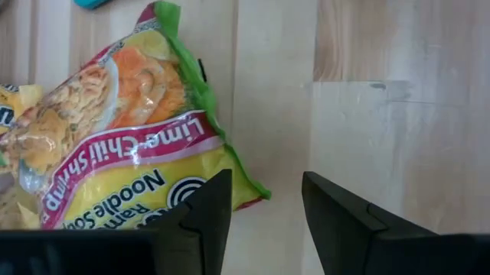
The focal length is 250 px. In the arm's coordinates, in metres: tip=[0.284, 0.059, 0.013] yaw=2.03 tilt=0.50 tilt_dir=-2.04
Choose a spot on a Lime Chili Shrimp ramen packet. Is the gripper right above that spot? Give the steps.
Lime Chili Shrimp ramen packet: pixel (115, 148)
Going straight down, the gripper lands at: (279, 173)
Offset right in the picture ≈ -0.071 m
Offset up in the picture ≈ 0.014 m
Picture right, in the arm's axes = (cos(yaw), sin(yaw)) = (cos(2.03), sin(2.03)) = (-0.443, 0.896)
Picture up, in the arm's axes = (-sin(yaw), cos(yaw)) = (-0.896, -0.443)
Move = offset right * picture right + offset up * picture up = -0.071 * (-0.443, 0.896) + 0.014 * (-0.896, -0.443) = (0.019, -0.070) m
New position = tip + move = (0.284, 0.059) + (0.019, -0.070) = (0.303, -0.011) m
Distance to move = sqrt(0.019^2 + (-0.070)^2) = 0.073 m
Lined up (within 0.02 m)? 0.073 >= 0.02, so no
